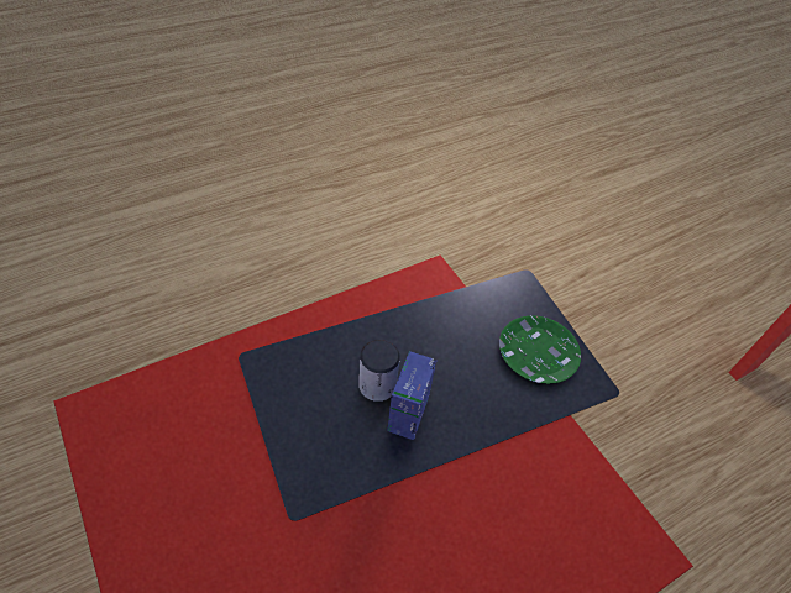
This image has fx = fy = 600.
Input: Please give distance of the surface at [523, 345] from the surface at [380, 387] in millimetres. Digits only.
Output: 344
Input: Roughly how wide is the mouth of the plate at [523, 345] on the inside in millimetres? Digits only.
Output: 163
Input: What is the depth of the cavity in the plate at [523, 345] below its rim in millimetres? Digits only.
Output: 9
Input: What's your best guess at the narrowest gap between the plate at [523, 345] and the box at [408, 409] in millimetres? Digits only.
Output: 182
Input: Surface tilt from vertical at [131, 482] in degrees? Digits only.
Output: 90
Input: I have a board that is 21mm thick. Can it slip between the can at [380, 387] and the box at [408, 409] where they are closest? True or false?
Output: False.
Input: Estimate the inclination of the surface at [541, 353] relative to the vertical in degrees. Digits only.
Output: 90
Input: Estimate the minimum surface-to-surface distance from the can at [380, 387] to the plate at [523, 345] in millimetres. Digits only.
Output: 231
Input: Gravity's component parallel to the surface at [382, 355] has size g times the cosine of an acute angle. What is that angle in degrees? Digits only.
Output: 90
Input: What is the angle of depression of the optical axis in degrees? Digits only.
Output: 50
